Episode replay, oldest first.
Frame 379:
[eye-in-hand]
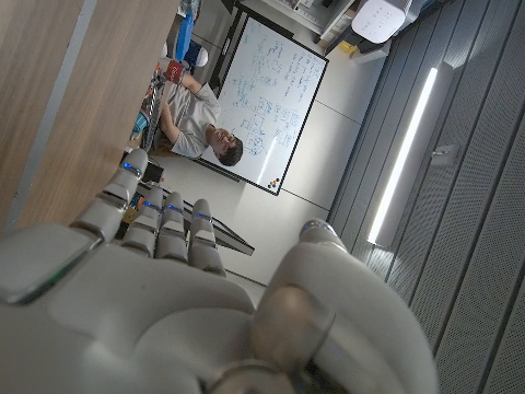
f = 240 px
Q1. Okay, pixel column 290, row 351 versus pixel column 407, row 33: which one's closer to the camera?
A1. Pixel column 290, row 351, it seems.

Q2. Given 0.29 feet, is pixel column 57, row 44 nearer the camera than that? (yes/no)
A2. No.

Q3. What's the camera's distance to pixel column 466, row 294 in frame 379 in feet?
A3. 4.4 feet or so.

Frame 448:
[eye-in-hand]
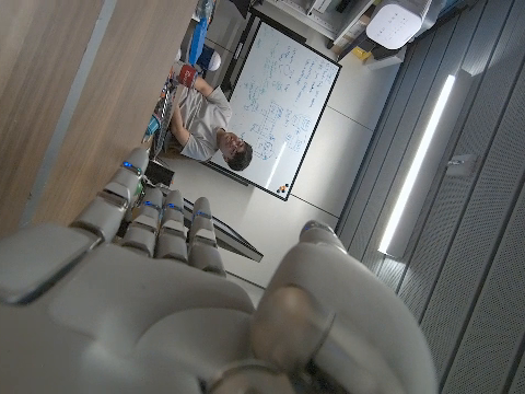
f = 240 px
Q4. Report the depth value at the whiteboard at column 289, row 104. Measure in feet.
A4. Roughly 6.6 feet.

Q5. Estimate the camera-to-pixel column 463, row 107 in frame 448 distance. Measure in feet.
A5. Roughly 5.9 feet.

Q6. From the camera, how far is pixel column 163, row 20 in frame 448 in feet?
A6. Depth: 1.2 feet.

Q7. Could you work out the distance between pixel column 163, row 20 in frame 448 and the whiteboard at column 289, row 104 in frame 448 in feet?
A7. Looks like 5.8 feet.

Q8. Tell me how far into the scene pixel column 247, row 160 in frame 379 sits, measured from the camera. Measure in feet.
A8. Its depth is about 6.4 feet.

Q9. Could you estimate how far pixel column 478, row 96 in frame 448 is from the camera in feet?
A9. 5.7 feet from the camera.

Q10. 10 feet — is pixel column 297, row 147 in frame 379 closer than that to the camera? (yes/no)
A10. Yes.

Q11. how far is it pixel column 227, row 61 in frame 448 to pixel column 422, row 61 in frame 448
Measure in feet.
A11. About 5.3 feet, straight-line.

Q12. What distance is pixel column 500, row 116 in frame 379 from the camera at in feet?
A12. About 5.0 feet.

